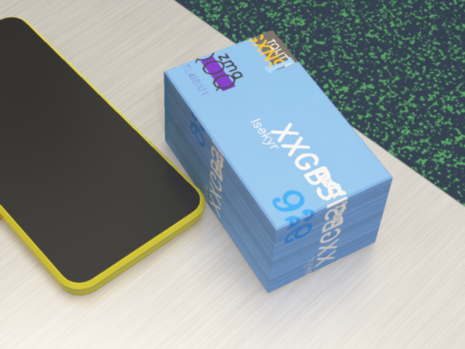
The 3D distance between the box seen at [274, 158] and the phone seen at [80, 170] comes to 9.1 centimeters.
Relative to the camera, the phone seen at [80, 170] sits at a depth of 44.2 centimeters.
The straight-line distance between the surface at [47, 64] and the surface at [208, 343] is 15.9 centimeters.
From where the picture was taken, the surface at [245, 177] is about 39.5 centimeters away.
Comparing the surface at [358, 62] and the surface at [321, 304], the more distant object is the surface at [358, 62].
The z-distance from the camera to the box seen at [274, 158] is 40.1 centimeters.
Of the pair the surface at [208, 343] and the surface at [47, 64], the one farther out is the surface at [47, 64].
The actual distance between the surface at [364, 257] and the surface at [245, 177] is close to 7.0 centimeters.
